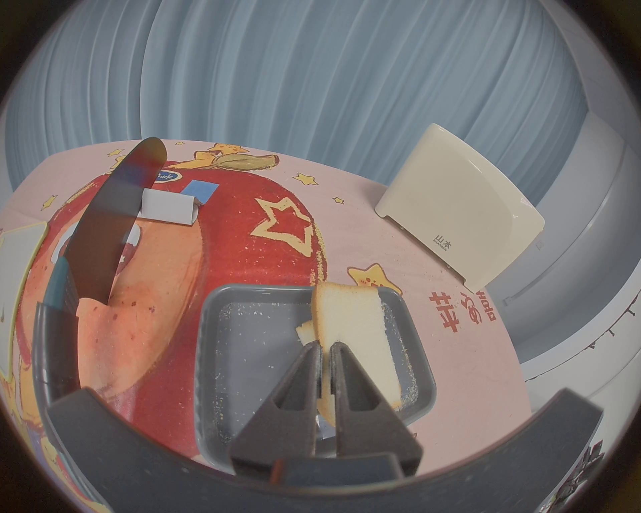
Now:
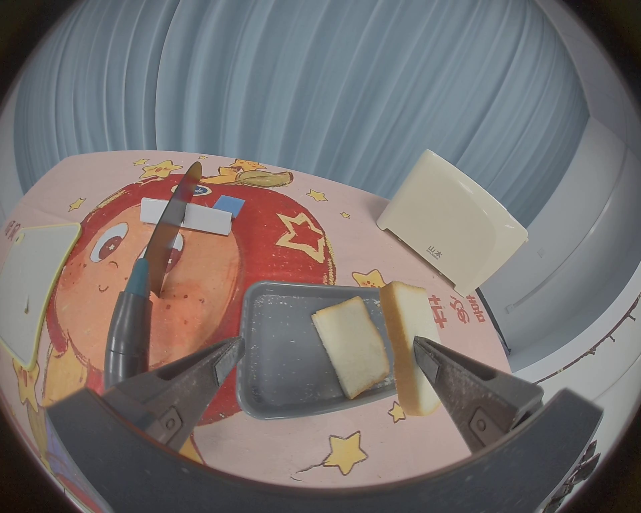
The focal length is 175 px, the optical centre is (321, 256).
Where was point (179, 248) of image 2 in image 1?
[135, 243]
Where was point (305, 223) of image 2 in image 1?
[290, 209]
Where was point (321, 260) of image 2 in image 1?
[307, 252]
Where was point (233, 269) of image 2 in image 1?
[193, 267]
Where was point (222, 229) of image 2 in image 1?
[185, 218]
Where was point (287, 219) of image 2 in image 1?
[267, 205]
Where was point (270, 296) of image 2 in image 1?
[241, 304]
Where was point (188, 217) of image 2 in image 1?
[146, 205]
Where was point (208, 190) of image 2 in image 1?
[178, 176]
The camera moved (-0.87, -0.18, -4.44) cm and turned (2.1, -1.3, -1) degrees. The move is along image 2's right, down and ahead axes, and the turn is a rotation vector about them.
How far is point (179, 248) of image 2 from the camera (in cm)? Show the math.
In image 1: (135, 243)
Lens distortion: too large to triangulate
Depth ≈ 15.4 cm
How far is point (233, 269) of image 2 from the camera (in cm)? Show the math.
In image 1: (193, 267)
Lens distortion: too large to triangulate
Depth ≈ 16.2 cm
